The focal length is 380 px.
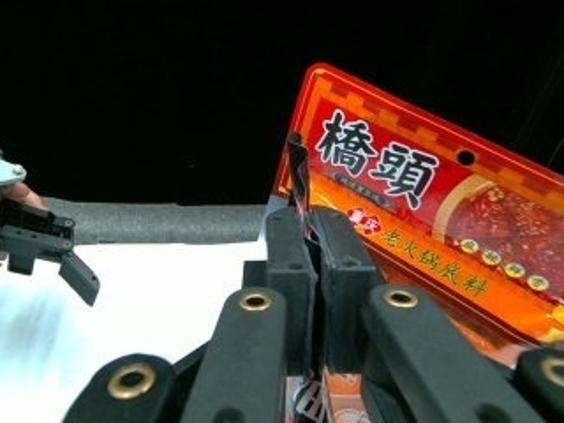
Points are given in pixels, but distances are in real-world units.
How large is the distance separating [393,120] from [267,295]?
0.475 ft

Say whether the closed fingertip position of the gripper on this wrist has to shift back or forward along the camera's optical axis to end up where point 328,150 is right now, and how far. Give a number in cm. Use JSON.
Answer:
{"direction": "forward", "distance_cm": 10.6}

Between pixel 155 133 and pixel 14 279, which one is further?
pixel 155 133

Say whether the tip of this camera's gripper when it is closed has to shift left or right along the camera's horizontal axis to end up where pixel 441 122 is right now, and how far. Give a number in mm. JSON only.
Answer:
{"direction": "right", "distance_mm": 67}

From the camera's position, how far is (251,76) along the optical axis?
1.004 m

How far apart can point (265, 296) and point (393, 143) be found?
0.482 ft

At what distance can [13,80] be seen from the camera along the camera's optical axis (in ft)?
2.889

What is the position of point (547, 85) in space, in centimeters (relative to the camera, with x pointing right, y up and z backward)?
(75.2, 35.7, -110.1)

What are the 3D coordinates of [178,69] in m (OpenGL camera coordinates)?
(-0.259, 0.356, -0.951)

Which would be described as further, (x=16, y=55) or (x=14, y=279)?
(x=16, y=55)

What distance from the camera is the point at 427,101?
46.00 inches

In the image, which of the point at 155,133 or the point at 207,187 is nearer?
the point at 155,133

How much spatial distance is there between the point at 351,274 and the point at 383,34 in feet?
3.577

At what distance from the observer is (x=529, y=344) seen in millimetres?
194

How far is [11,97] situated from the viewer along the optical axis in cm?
90.2

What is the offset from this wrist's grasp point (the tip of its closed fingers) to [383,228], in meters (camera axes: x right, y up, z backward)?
(0.052, -0.003, -0.109)

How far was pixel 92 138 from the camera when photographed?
3.302 feet

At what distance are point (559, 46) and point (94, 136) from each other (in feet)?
4.211

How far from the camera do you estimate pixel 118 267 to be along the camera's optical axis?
0.402 meters

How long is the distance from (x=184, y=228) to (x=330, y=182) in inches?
35.99

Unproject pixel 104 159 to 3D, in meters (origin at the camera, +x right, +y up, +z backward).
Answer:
(-0.494, 0.145, -1.050)

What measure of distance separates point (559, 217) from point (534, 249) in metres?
0.021

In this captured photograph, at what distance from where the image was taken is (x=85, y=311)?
354 millimetres

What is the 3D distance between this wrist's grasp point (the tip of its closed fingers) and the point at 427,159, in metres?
0.106

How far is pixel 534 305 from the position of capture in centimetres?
19.2

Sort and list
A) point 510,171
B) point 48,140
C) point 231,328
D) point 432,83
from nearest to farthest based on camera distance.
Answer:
point 231,328 → point 510,171 → point 48,140 → point 432,83

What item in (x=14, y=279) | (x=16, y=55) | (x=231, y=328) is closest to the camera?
(x=231, y=328)
